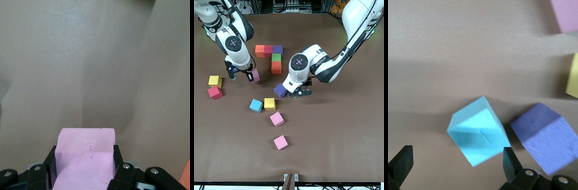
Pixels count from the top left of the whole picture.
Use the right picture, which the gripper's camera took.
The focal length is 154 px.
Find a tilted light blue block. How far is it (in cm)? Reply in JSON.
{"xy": [479, 136], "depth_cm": 18.4}
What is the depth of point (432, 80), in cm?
23.3
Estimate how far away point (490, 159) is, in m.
0.27
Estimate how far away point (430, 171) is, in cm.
27.6
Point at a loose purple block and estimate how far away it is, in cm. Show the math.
Pixel: (550, 144)
Opposite edges: (529, 153), (568, 123)
Size in the image = sqrt((568 - 529)**2 + (153 - 123)**2) = 49 px
Actual size ~ 5.8 cm
Distance = focal length * actual size / size in the image = 154 * 5.8 / 49 = 18.2 cm
